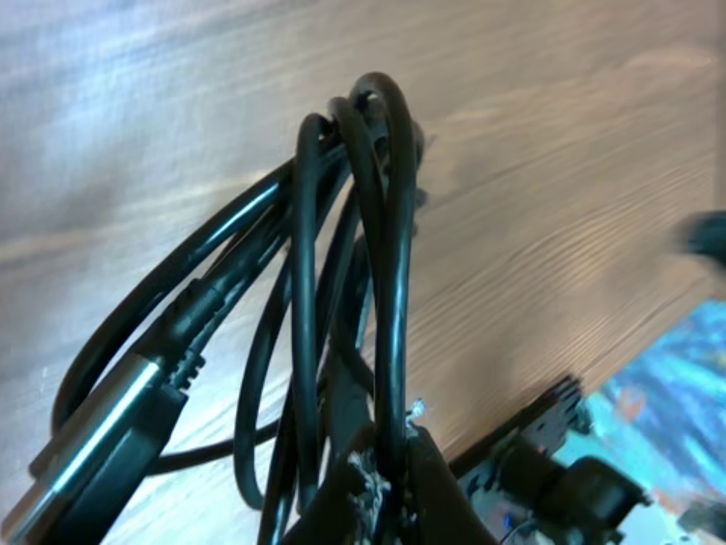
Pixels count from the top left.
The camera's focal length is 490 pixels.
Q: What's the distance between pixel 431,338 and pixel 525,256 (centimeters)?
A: Approximately 15.2 centimeters.
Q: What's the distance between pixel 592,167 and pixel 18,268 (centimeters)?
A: Approximately 57.4 centimeters.
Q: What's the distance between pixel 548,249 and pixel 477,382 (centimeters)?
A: Approximately 17.8 centimeters.
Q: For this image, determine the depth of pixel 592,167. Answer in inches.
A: Approximately 22.9 inches.
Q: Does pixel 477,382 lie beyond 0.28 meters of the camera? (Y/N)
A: Y.
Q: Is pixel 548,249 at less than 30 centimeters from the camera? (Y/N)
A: N.
